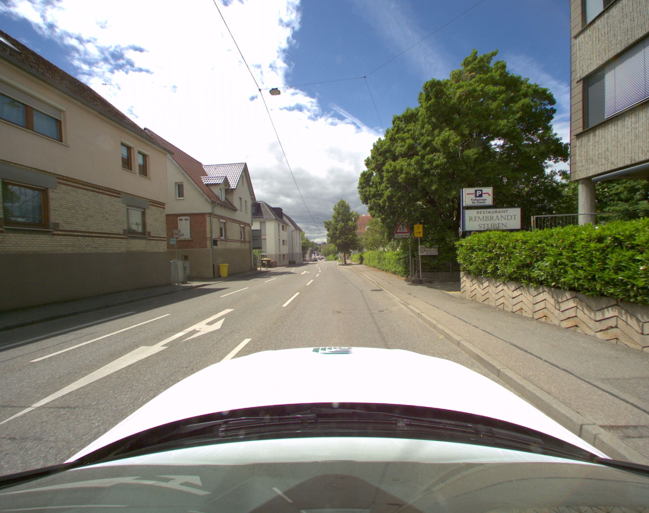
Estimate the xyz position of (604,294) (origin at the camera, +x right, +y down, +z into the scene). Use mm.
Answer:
(4165, 593, 3679)

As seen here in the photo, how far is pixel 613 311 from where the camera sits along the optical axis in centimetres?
358

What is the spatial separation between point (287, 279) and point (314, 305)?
10.0 metres

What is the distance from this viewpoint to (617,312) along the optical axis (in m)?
3.54

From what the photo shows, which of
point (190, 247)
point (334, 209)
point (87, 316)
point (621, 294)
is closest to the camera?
point (621, 294)

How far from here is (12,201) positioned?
7.86 metres

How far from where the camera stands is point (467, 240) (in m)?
7.15

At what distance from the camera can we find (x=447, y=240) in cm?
1180

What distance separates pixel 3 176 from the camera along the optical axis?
730cm

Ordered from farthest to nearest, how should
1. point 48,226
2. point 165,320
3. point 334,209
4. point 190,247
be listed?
point 334,209, point 190,247, point 48,226, point 165,320

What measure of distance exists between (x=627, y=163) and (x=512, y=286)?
475cm

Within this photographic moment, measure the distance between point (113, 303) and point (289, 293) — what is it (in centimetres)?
617

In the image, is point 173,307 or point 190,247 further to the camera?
point 190,247

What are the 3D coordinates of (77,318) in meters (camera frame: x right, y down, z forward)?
(-6.88, 1.72, 6.65)

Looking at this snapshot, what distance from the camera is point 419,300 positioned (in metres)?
7.74

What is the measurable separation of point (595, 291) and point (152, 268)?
16.3 meters

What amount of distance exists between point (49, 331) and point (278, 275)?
15726 mm

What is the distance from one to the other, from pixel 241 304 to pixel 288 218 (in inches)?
2036

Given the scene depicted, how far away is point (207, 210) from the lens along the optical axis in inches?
742

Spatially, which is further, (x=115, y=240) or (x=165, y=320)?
(x=115, y=240)

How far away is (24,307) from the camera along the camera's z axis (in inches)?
301

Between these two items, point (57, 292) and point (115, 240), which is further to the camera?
point (115, 240)

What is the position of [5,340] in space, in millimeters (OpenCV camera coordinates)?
(-6567, 1707, 4927)
